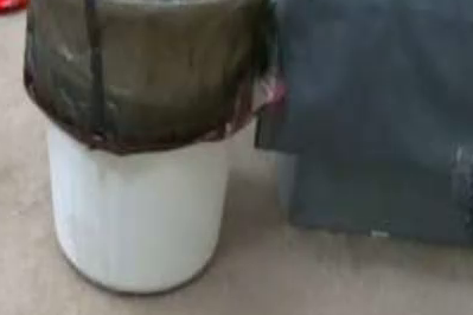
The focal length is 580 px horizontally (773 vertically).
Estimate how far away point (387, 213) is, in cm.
72.2
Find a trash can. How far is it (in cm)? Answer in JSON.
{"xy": [149, 2], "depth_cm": 47.7}
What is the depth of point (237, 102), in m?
0.566
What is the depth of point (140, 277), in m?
0.611
